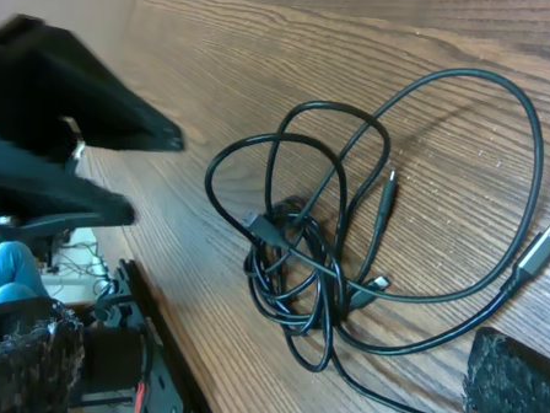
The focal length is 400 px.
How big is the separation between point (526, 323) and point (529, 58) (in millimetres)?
147

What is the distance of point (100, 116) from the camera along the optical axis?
20.5 centimetres

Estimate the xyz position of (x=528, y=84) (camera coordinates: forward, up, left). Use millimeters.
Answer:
(221, 69, -143)

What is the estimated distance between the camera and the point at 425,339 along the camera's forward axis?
0.783ft

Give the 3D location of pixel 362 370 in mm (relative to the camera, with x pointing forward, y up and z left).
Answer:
(265, -109, -58)

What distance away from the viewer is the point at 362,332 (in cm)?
27.0

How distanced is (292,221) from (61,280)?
10.152 ft

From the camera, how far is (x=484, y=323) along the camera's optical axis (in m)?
0.216

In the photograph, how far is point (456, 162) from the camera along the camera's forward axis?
243 mm

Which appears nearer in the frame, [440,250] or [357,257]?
[440,250]

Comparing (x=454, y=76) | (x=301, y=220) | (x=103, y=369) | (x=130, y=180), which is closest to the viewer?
(x=454, y=76)

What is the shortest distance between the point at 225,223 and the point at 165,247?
4.91 inches

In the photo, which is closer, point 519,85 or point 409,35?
point 519,85

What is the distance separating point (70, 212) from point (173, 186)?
33.2 cm

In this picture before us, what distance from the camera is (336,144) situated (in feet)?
1.041

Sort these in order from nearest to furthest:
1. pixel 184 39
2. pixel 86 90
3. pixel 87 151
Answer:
1. pixel 86 90
2. pixel 184 39
3. pixel 87 151

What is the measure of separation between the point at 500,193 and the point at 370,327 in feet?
0.385

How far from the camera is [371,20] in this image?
315 mm

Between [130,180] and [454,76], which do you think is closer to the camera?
[454,76]

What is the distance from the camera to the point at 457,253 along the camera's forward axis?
233 mm

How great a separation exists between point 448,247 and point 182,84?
16.89 inches

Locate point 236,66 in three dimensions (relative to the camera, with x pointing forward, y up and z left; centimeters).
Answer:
(45.0, 15.8, 4.4)

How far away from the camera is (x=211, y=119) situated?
1.533 ft
